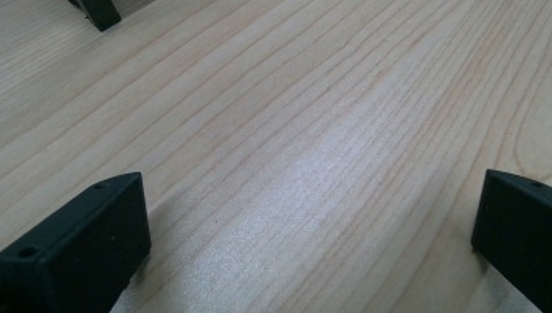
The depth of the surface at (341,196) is 7.7cm.
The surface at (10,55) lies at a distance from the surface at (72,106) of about 3.1cm.
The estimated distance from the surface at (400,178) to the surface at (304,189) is 2.3cm.
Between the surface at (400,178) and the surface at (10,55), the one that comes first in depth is the surface at (400,178).
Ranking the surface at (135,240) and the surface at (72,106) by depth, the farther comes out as the surface at (72,106).
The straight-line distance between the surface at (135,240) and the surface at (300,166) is 3.9cm.
